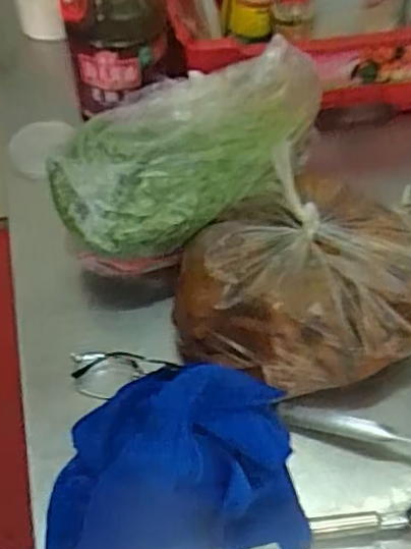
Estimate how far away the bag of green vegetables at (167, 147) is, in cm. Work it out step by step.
Endpoints: (62, 222), (320, 84)
Actual size ≈ 28.1 cm
Apparent size = sqrt((320 - 62)^2 + (222 - 84)^2) = 293 px
Focal length ≈ 640 px
Depth = focal length * actual size / apparent size = 640 * 28.1 / 293 = 61.4 cm
